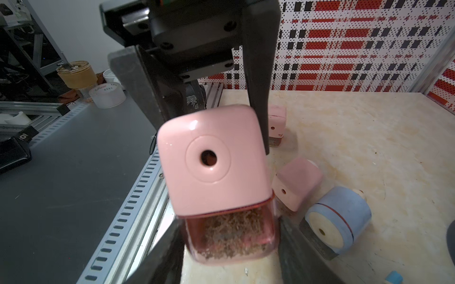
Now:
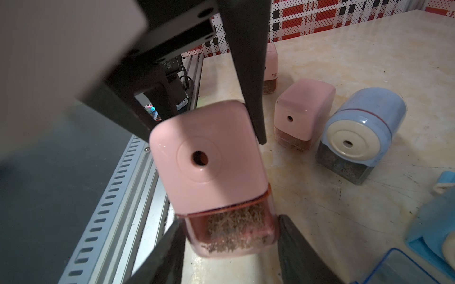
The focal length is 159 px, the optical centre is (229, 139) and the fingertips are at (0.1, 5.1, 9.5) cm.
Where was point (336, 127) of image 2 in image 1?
[314, 216]
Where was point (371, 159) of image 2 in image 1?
[338, 249]
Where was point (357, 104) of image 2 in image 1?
[333, 203]
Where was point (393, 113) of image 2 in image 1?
[358, 220]
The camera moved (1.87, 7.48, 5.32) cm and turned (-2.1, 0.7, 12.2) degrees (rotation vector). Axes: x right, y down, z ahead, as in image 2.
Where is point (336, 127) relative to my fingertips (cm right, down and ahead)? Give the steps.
In image 1: (314, 216)
Lens distortion: small, but non-square pixels can throw off triangulation
Depth ≈ 16.8 cm
Right of the camera = (x - centre x) * depth / focal length = (336 - 229) * 16.8 / 159 = 11.3 cm
Down from the camera = (y - centre y) * depth / focal length = (127 - 139) * 16.8 / 159 = -1.3 cm
Offset = (right, down, depth) - fingertips = (11.3, -1.3, 16.8) - (0.1, 5.1, 9.5) = (11.2, -6.4, 7.3) cm
Between the fingers? no
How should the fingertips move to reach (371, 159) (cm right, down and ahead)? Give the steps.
In image 1: (338, 249)
Lens distortion: small, but non-square pixels can throw off triangulation
Depth ≈ 16.1 cm
Right of the camera = (x - centre x) * depth / focal length = (371 - 229) * 16.1 / 159 = 14.4 cm
Down from the camera = (y - centre y) * depth / focal length = (159 - 139) * 16.1 / 159 = 2.0 cm
Offset = (right, down, depth) - fingertips = (14.4, 2.0, 16.1) - (0.1, 5.1, 9.5) = (14.3, -3.1, 6.6) cm
Between the fingers? no
